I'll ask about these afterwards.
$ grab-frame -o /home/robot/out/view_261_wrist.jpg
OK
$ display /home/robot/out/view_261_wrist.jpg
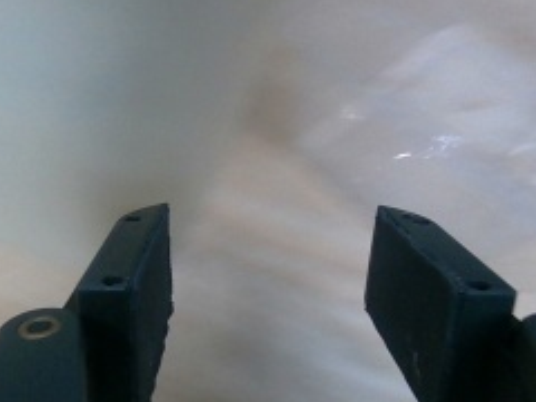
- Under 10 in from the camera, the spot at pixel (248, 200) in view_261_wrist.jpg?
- yes
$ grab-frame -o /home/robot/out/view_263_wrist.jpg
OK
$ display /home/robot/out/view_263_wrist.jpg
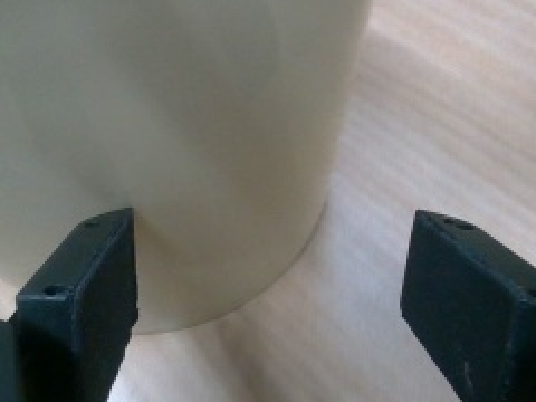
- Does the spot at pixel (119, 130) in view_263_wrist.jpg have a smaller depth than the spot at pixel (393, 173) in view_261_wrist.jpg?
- yes
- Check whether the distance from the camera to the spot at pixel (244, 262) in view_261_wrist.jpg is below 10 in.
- yes
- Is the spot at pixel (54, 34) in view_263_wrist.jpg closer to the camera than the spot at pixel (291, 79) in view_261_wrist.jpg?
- yes
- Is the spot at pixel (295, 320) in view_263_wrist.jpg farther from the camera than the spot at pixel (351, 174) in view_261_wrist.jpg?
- no
